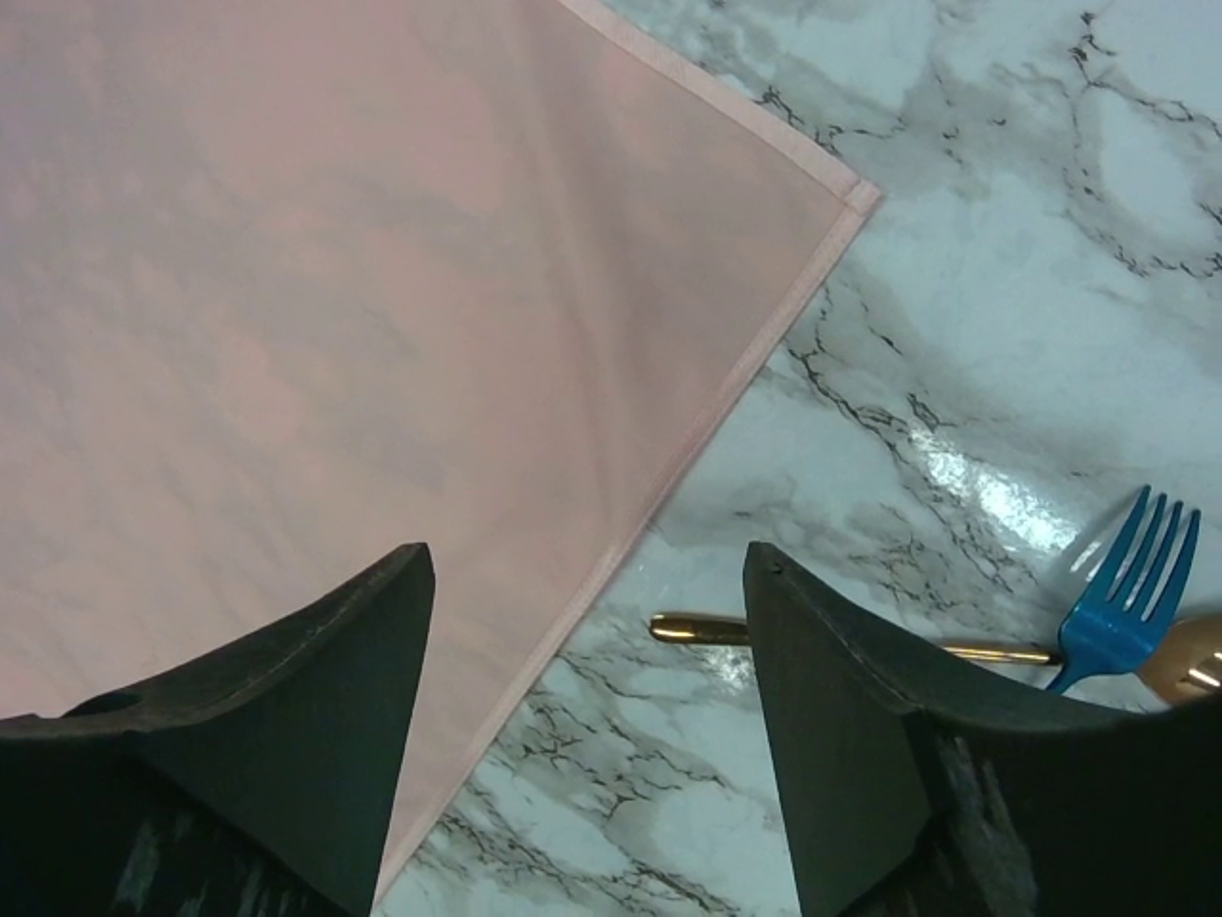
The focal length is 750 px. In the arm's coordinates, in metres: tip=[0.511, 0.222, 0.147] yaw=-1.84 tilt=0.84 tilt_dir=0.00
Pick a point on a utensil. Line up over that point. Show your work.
Utensil: pixel (1114, 629)
Spot straight below the gripper: (700, 493)
Error right in the image ≈ 0.126 m
Error up in the image ≈ -0.037 m
Image right, in the arm's axes = (cos(yaw), sin(yaw)) = (cos(-1.84), sin(-1.84)) = (-0.266, -0.964)
Image up, in the arm's axes = (-sin(yaw), cos(yaw)) = (0.964, -0.266)
Move = error right * image right + error up * image up = 0.126 * (-0.266, -0.964) + (-0.037) * (0.964, -0.266) = (-0.069, -0.112) m
Goal = tip + move = (0.511, 0.222) + (-0.069, -0.112) = (0.442, 0.110) m
Length of the move = sqrt((-0.069)^2 + (-0.112)^2) = 0.132 m
Lined up to begin with (within 0.02 m)? 0.132 >= 0.02, so no
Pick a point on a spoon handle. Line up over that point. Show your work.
Spoon handle: pixel (690, 629)
Spot straight below the gripper: (700, 493)
Error right in the image ≈ -0.004 m
Error up in the image ≈ -0.050 m
Image right, in the arm's axes = (cos(yaw), sin(yaw)) = (cos(-1.84), sin(-1.84)) = (-0.266, -0.964)
Image up, in the arm's axes = (-sin(yaw), cos(yaw)) = (0.964, -0.266)
Move = error right * image right + error up * image up = -0.004 * (-0.266, -0.964) + (-0.050) * (0.964, -0.266) = (-0.047, 0.017) m
Goal = tip + move = (0.511, 0.222) + (-0.047, 0.017) = (0.464, 0.239) m
Length of the move = sqrt((-0.047)^2 + 0.017^2) = 0.050 m
Lined up to begin with (within 0.02 m)? 0.050 >= 0.02, so no
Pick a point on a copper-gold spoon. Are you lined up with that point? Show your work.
Copper-gold spoon: pixel (1180, 673)
Spot straight below the gripper: (700, 493)
Error right in the image ≈ 0.146 m
Error up in the image ≈ -0.050 m
Image right, in the arm's axes = (cos(yaw), sin(yaw)) = (cos(-1.84), sin(-1.84)) = (-0.266, -0.964)
Image up, in the arm's axes = (-sin(yaw), cos(yaw)) = (0.964, -0.266)
Move = error right * image right + error up * image up = 0.146 * (-0.266, -0.964) + (-0.050) * (0.964, -0.266) = (-0.087, -0.127) m
Goal = tip + move = (0.511, 0.222) + (-0.087, -0.127) = (0.424, 0.095) m
Length of the move = sqrt((-0.087)^2 + (-0.127)^2) = 0.154 m
Lined up (within 0.02 m)? 0.154 >= 0.02, so no
